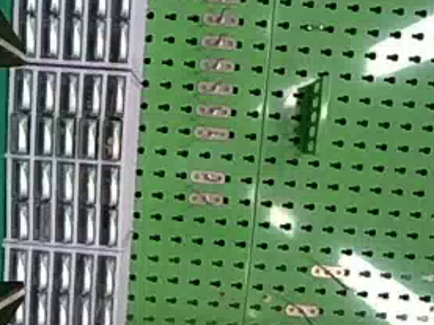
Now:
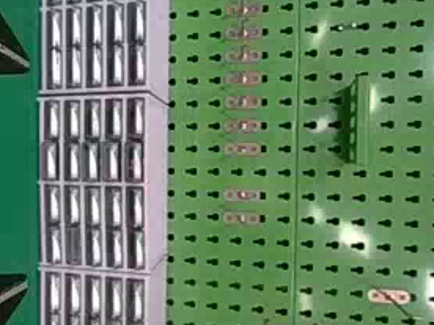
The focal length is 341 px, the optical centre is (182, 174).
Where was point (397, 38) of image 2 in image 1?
[356, 44]
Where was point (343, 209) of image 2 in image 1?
[297, 195]
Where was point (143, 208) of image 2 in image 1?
[119, 186]
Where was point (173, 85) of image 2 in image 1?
[148, 64]
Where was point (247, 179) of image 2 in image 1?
[214, 163]
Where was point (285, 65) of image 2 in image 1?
[257, 56]
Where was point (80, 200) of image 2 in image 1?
[53, 176]
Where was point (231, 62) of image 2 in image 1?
[207, 47]
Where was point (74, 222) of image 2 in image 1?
[45, 198]
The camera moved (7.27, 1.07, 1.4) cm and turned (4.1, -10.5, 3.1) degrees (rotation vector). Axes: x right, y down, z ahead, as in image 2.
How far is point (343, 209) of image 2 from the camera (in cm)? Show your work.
Match in image 1: (297, 195)
Lens distortion: small
With the camera's turn undone = (297, 195) rotated by (-4.1, 10.5, -3.1) degrees = (375, 214)
Parallax in x = 375 − 343 = 32 px
Pixels from centre = 375 − 182 = 193 px
Depth = (focal length × move right − pixels from centre × move ahead) ÷ parallax = (341 × 7.27 − 193 × 1.4) ÷ 32 = (2479.07 − 270.2) ÷ 32 = 2208.87 ÷ 32 = 69.0 cm
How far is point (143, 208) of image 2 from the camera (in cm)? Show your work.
Match in image 1: (119, 186)
Lens distortion: small
With the camera's turn undone = (119, 186) rotated by (-4.1, 10.5, -3.1) degrees = (183, 212)
Parallax in x = 183 − 143 = 40 px
Pixels from centre = 183 − 182 = 1 px
Depth = (focal length × move right − pixels from centre × move ahead) ÷ parallax = (341 × 7.27 − 1 × 1.4) ÷ 40 = (2479.07 − 1.4) ÷ 40 = 2477.67 ÷ 40 = 61.9 cm
